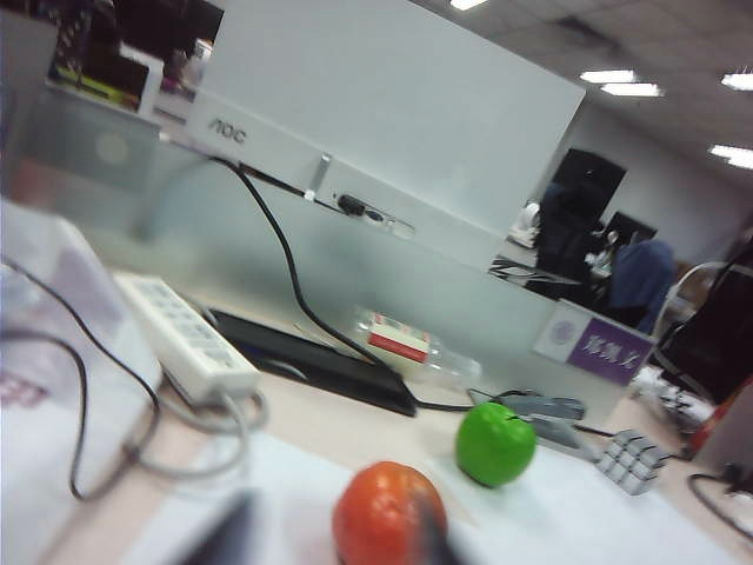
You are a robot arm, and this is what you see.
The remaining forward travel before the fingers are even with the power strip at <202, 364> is 11.4in.
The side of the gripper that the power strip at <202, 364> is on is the left.
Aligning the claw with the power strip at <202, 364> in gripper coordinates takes 5.7in left and 7.6in down.
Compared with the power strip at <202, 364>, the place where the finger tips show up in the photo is lower.
